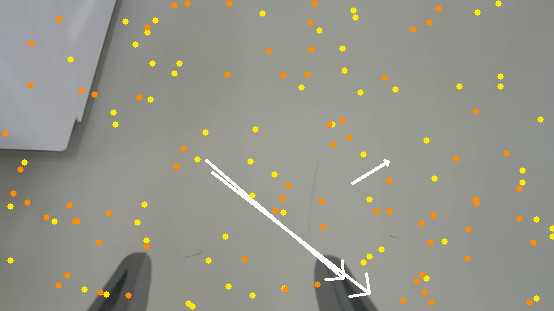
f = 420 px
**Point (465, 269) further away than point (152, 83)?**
Nope.

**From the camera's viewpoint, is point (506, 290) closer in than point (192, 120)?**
Yep.

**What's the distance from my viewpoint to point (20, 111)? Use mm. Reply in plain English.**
It's about 305 mm away.

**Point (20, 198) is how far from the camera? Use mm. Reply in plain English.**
Depth: 344 mm.

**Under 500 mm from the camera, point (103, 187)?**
Yep.

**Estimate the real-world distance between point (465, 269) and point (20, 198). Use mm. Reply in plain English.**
Looks like 379 mm.

